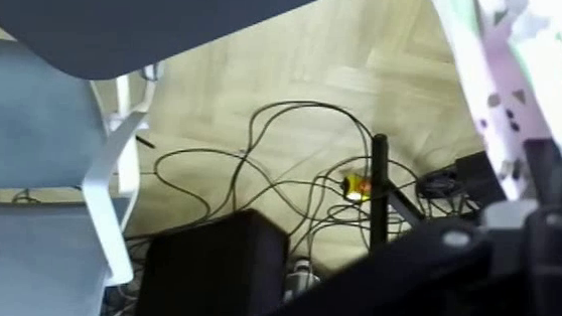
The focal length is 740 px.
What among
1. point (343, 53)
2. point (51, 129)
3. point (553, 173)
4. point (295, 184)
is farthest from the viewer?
point (295, 184)

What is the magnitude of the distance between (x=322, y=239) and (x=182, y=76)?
945 millimetres

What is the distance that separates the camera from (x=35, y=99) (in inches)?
62.96

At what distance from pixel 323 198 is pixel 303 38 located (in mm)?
796

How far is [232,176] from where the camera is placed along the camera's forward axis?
2.52 m

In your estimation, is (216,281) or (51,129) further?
(216,281)

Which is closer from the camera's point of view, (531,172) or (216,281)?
(531,172)

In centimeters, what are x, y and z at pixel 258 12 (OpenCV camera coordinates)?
(-2.4, -16.3, 83.8)

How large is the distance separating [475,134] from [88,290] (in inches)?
45.82

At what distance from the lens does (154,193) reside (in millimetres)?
2645

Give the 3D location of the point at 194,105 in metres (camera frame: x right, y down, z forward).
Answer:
(-0.240, -0.155, 2.222)

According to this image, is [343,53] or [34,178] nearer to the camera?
[34,178]

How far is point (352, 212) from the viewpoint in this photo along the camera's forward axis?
2.61 metres

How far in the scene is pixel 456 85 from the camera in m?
2.02

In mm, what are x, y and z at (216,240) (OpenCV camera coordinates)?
(-211, 278, 2651)

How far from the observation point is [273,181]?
99.17 inches

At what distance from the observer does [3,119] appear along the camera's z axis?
1.66 meters

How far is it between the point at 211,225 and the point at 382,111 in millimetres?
840

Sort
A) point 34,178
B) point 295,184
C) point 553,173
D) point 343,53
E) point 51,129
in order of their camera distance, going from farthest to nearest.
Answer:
point 295,184, point 343,53, point 34,178, point 51,129, point 553,173

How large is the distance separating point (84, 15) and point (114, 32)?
0.123 ft

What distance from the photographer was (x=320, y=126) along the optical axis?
7.366 feet

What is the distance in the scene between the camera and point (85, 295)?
1696 millimetres

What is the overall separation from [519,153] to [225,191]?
8.044ft
